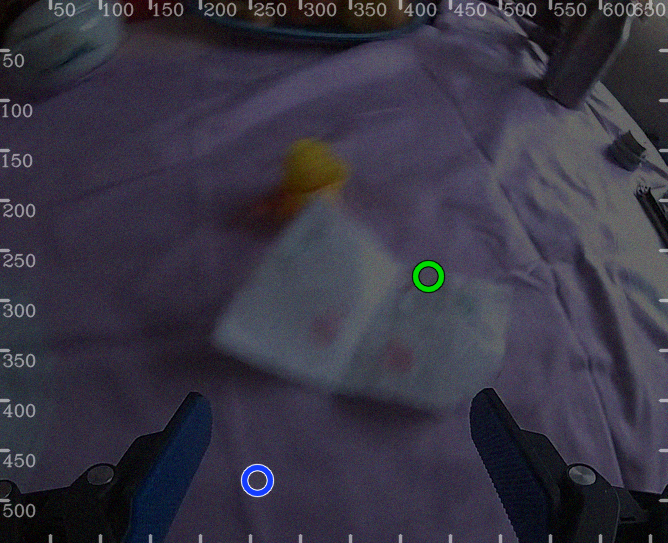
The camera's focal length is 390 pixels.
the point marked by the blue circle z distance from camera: 0.170 metres.
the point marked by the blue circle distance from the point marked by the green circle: 0.155 metres.
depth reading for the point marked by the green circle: 0.237 metres.
